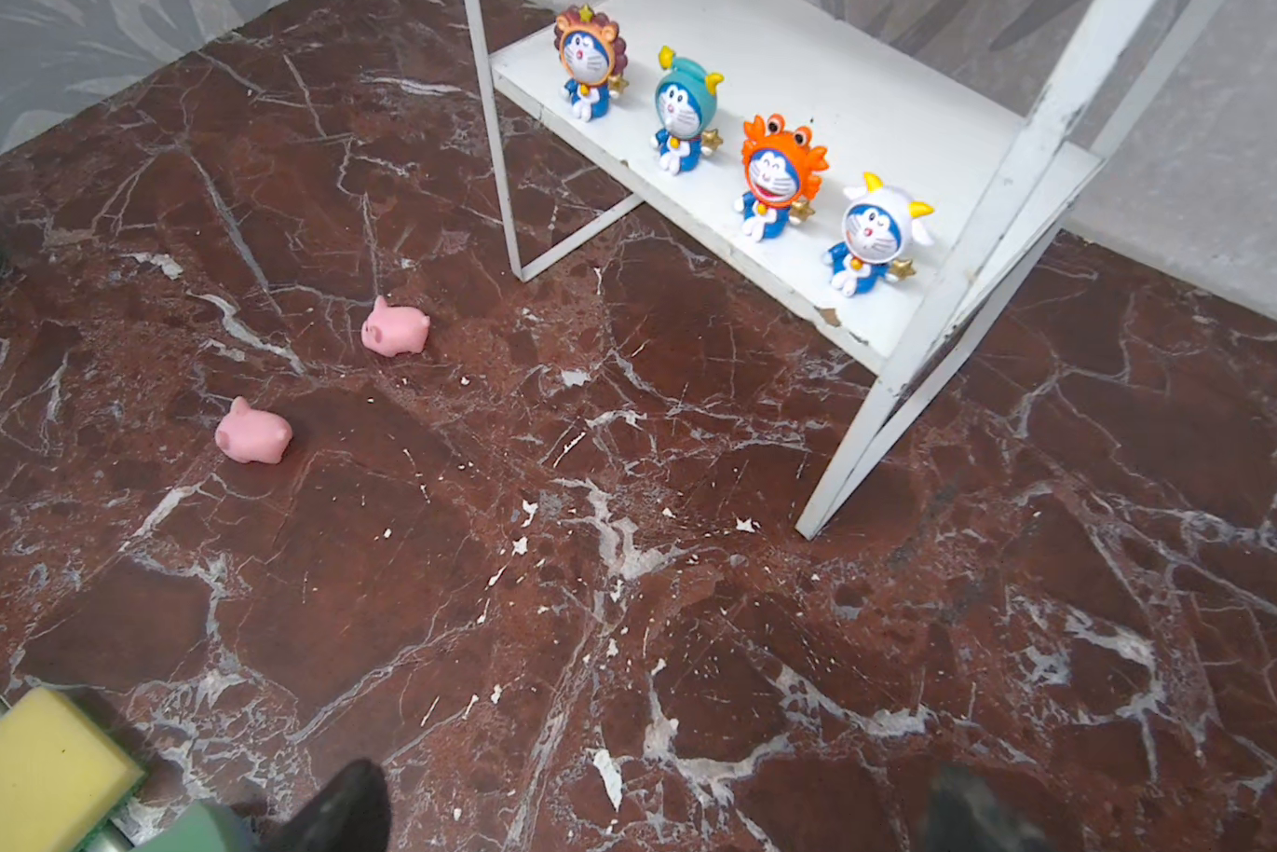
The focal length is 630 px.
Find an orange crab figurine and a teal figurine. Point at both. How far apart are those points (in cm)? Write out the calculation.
Orange crab figurine: pixel (785, 163), depth ≈ 26.9 cm
Teal figurine: pixel (686, 102), depth ≈ 29.2 cm
Offset across the image ≈ 5.5 cm
Depth offset = 29.2 − 26.9 = 2.3 cm
Total distance = √(offset across the image² + depth offset²) = √(5.5² + 2.3²) = 6.0 cm
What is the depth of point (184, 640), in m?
0.357
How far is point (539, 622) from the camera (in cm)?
37.0
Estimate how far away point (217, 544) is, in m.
0.386
